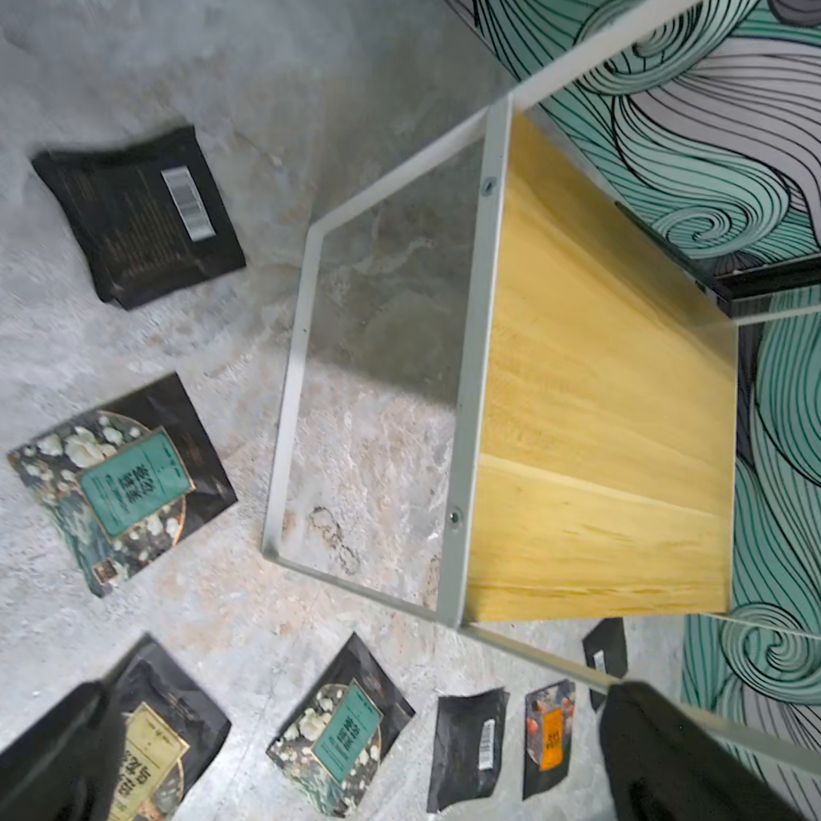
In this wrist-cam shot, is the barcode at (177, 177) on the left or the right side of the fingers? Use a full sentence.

To grasp the barcode at (177, 177), the jaws have to slide left.

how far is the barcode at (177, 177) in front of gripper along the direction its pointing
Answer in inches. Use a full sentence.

Counting only the direction the gripper points, the barcode at (177, 177) is ahead of the jaw tips by 9.7in.

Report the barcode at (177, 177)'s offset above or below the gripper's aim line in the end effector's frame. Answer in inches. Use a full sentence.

For the arm to point straight at the barcode at (177, 177), its up/down shift in the gripper's frame is 2.9in up.

